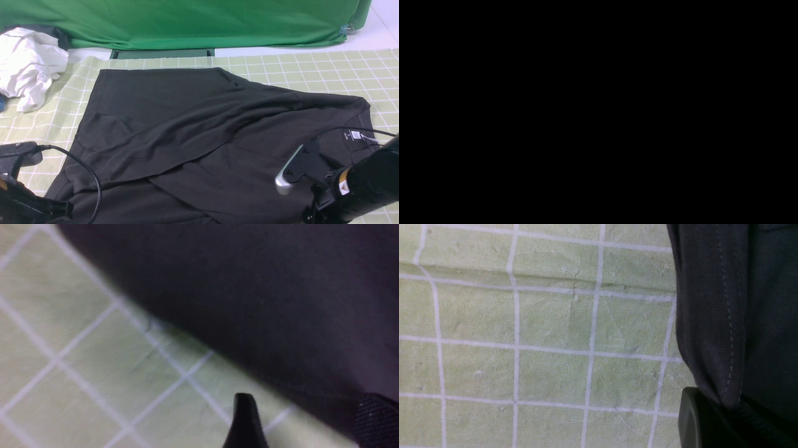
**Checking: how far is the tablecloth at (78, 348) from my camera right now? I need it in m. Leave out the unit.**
0.14

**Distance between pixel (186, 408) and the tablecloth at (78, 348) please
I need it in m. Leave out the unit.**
0.06

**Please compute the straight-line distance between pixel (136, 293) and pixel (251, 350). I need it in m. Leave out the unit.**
0.06

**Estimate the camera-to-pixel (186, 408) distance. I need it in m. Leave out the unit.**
0.15

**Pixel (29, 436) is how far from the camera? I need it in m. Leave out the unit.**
0.15

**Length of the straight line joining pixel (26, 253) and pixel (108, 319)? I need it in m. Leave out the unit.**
0.05

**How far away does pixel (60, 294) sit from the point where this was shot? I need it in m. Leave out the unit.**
0.14

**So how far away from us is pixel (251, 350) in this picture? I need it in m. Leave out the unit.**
0.14

